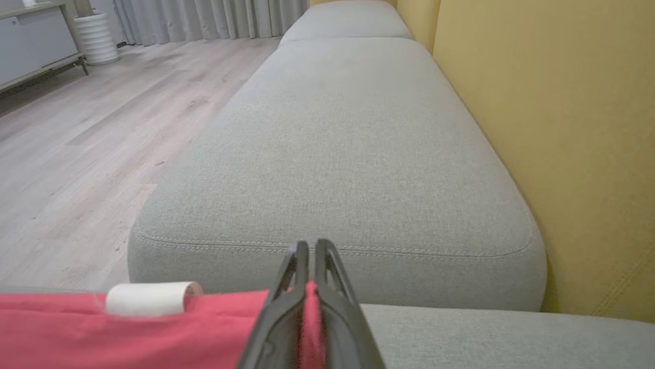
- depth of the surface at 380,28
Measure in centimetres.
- 137.8 cm.
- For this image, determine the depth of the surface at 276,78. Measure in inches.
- 32.5 in.
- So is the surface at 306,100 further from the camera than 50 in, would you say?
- No.
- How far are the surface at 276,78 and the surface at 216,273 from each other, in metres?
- 0.579 m.
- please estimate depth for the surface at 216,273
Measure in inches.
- 15.0 in.
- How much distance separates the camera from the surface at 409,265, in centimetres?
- 36.4 cm.
